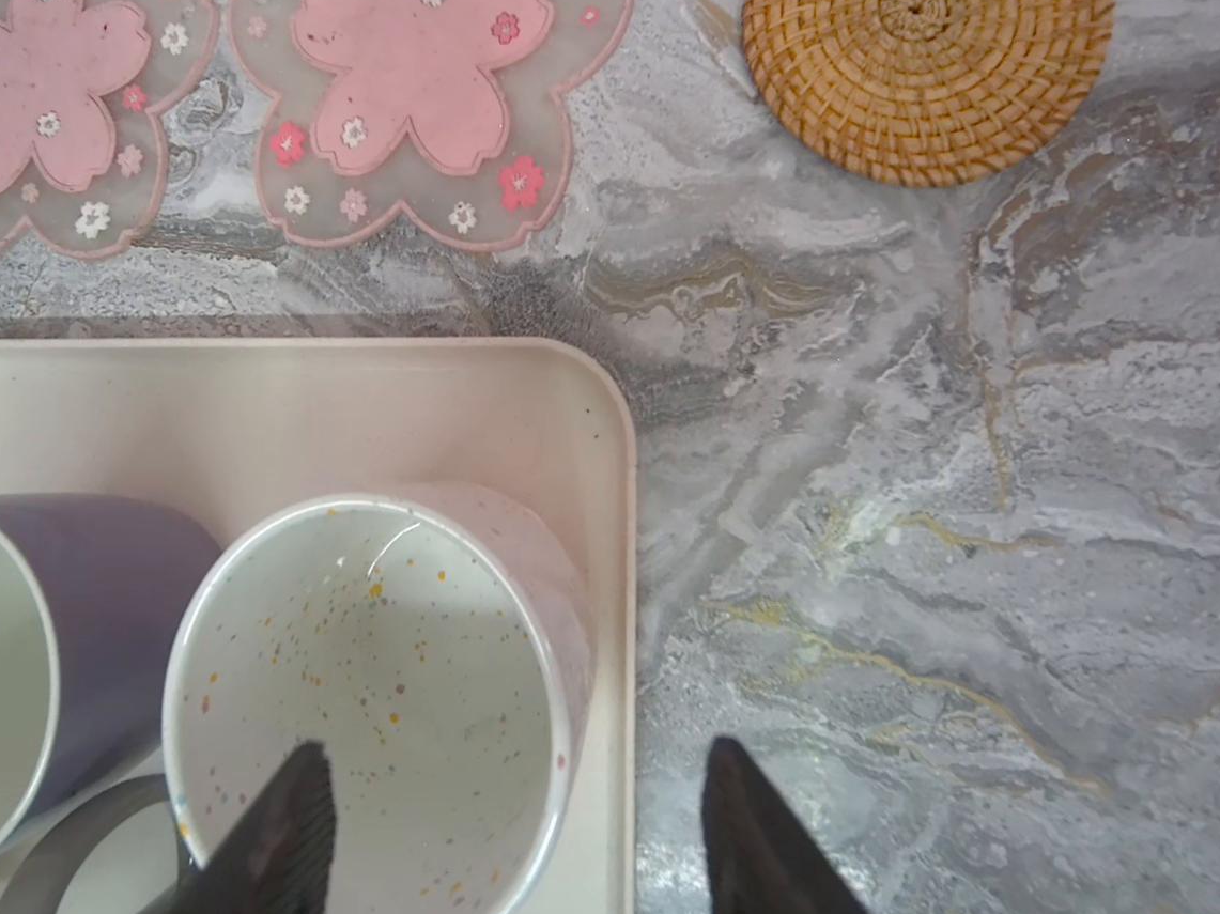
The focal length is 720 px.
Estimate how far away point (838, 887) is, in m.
0.067
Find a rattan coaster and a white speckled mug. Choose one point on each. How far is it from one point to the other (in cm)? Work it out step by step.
Rattan coaster: at (929, 1), depth ≈ 23.3 cm
White speckled mug: at (388, 624), depth ≈ 23.8 cm
Offset in the image plane ≈ 25.8 cm
Depth offset = 23.8 − 23.3 = 0.5 cm
Total distance = √(offset in the image plane² + depth offset²) = √(25.8² + 0.5²) = 25.8 cm
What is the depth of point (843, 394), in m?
0.228
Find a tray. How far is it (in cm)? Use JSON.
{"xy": [224, 429], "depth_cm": 26.4}
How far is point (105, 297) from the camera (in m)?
0.283
